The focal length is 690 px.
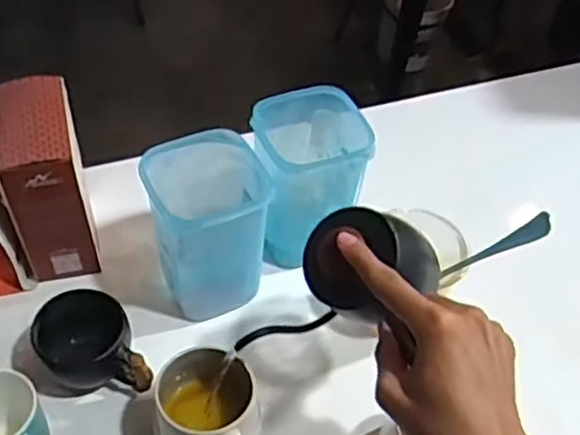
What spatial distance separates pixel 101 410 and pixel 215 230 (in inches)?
7.37

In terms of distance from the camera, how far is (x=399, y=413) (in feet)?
1.320

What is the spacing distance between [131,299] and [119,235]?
98mm

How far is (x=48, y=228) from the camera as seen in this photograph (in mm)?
633

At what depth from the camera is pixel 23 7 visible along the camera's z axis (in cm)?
226.6

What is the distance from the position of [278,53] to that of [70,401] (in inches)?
78.08

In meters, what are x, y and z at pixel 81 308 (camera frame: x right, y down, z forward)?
(-0.183, 0.080, 0.592)

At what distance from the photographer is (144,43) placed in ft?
7.279

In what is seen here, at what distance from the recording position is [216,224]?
583 mm

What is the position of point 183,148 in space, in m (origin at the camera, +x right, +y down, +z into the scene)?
(-0.097, -0.061, 0.628)

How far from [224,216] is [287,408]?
18.2cm

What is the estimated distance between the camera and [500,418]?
0.387m

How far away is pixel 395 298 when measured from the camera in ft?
1.348

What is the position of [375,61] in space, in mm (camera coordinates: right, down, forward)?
(283, -518, 2395)

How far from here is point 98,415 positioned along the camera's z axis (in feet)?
1.912

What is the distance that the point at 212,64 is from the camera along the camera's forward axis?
92.39 inches

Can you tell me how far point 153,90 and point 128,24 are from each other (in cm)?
27.4
